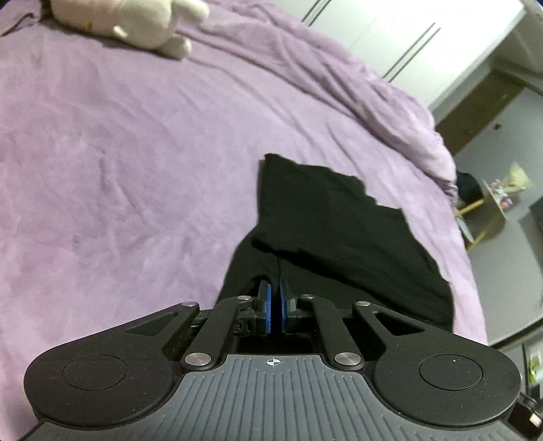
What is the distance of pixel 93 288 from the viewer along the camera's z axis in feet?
0.517

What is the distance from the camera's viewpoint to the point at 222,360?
62 millimetres

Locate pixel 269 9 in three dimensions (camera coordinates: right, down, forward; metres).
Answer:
(-0.011, -0.836, 0.720)

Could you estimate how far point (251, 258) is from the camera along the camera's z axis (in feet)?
0.823

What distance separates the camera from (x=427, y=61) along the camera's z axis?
1447 mm

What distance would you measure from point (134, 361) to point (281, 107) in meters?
0.550

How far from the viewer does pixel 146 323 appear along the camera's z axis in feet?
0.253

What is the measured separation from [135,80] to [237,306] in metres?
0.404

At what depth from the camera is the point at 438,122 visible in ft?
10.130

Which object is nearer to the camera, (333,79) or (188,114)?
(188,114)

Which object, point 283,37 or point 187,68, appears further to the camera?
point 283,37

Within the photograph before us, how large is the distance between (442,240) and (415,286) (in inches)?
12.20

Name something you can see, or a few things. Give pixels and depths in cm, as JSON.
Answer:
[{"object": "purple bedspread", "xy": [119, 153], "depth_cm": 23.6}]

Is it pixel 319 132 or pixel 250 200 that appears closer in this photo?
pixel 250 200

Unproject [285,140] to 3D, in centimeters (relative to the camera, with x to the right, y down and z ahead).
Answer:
(2.4, -15.0, 43.7)

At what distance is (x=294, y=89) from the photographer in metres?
0.641

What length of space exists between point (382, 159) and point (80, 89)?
28.64 inches

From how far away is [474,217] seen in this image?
188.3 centimetres
